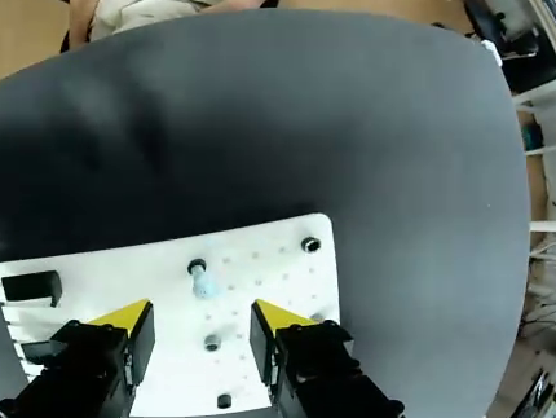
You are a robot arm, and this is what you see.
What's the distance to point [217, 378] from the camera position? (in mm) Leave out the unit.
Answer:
184
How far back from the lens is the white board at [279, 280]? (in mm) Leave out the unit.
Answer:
193
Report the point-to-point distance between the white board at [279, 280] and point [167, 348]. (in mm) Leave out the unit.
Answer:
100
